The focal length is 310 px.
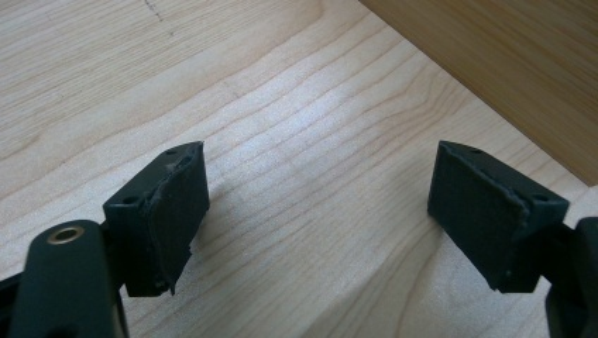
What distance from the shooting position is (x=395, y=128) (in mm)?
115

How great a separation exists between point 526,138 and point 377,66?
0.063 meters

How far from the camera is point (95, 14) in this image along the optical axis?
13.9 centimetres

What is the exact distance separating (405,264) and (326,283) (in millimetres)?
25

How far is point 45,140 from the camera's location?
11.1cm

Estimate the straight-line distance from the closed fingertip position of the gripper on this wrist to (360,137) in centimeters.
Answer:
1.9

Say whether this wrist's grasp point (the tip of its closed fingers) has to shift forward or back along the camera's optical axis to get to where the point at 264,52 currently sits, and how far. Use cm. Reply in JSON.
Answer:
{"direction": "forward", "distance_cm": 1.8}

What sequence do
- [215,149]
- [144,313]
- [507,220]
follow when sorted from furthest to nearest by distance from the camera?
[215,149] → [144,313] → [507,220]

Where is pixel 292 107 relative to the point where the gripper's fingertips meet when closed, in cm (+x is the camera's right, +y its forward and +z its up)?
(-1.2, 0.7, 2.6)

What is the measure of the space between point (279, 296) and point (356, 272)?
24 mm

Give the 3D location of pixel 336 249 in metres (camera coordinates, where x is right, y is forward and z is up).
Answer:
(0.012, 0.096, -0.025)

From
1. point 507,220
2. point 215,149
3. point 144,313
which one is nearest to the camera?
point 507,220

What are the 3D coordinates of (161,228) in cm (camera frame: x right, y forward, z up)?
(-3.0, 6.6, -1.3)

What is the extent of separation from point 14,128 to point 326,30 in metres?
0.129

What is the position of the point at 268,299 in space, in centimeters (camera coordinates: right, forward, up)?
(-0.9, 9.0, -3.8)

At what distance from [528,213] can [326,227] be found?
5.4 cm

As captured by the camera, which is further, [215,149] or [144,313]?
[215,149]

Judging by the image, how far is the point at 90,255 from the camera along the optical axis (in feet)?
0.184

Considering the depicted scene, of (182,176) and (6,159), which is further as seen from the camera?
(6,159)

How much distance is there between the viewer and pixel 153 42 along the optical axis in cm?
13.2

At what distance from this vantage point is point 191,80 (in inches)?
4.85

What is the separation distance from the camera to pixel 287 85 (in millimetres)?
123

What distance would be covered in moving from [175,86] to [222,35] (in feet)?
0.106

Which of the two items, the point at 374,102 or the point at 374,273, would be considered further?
the point at 374,102

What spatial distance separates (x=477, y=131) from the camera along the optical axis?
115 millimetres

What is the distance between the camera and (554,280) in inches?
2.45

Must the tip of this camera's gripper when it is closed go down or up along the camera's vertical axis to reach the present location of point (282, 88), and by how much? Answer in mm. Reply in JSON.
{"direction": "up", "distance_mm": 34}
